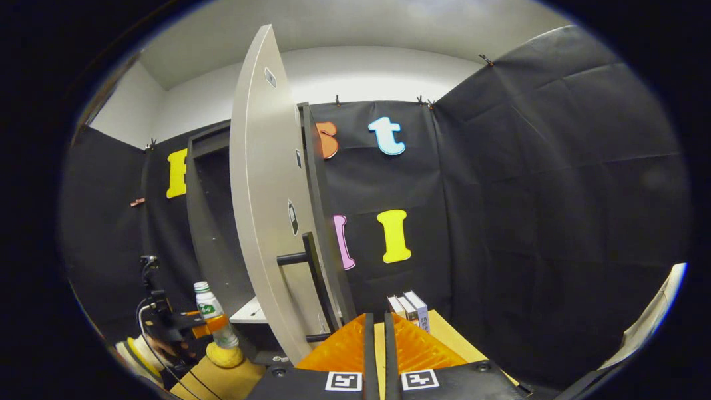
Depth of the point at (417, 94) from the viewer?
about 118.6 cm
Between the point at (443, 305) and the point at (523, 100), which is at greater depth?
the point at (443, 305)
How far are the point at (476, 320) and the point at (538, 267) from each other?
about 46.4 cm
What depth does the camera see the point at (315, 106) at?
about 106.3 cm
